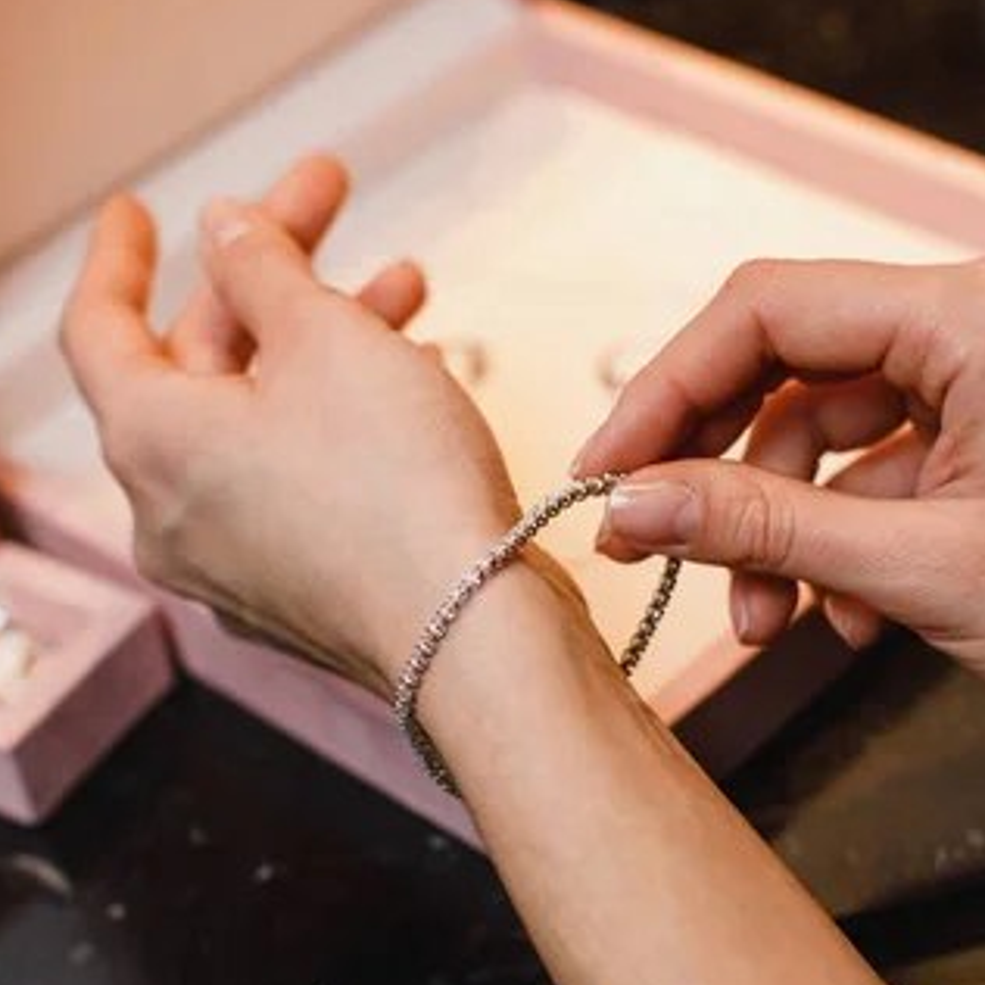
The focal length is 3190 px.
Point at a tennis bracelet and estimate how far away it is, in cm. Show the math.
Location: (478, 584)
Edges: (397, 721), (621, 481)
Size in pixels = √((621 - 397)² + (721 - 481)²) = 328 px
Physical size ≈ 6.8 cm
Depth = focal length × physical size / size in pixels = 3190 × 6.8 / 328 = 66.1 cm
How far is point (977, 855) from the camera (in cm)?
73.6
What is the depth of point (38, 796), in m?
0.76
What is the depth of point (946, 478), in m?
0.68
